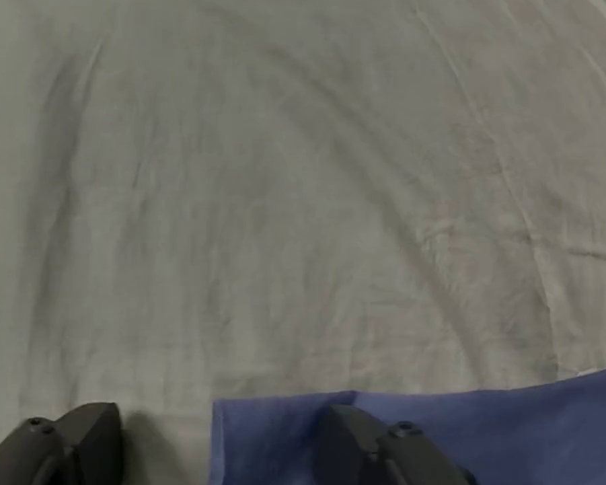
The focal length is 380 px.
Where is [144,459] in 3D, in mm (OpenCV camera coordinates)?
(-45, 67, 97)

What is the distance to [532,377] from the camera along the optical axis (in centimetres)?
13.3

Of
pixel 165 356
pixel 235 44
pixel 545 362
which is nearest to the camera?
pixel 165 356

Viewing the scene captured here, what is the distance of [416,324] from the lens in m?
0.13

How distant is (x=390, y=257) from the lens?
14.4 centimetres

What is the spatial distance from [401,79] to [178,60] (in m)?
0.12

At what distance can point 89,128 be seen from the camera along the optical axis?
149 millimetres

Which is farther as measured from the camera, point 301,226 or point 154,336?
point 301,226

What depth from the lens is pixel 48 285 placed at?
0.375 ft

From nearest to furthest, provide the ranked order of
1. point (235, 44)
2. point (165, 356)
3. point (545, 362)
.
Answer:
point (165, 356) < point (545, 362) < point (235, 44)

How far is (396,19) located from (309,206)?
0.17 metres

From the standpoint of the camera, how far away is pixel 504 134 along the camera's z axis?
194 mm

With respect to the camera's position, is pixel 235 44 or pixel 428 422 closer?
pixel 428 422

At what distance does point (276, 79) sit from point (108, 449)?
173 millimetres

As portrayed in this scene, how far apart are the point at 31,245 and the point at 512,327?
0.629 ft

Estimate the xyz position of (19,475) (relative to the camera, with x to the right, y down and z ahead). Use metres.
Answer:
(-0.054, 0.048, 0.052)

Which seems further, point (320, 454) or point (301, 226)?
point (301, 226)

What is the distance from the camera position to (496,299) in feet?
0.47

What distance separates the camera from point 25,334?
4.13 inches

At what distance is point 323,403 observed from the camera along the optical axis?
4.61 inches

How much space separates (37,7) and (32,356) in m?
0.25

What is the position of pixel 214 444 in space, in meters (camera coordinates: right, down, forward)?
(-0.024, 0.060, 0.101)

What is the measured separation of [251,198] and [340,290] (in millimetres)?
48
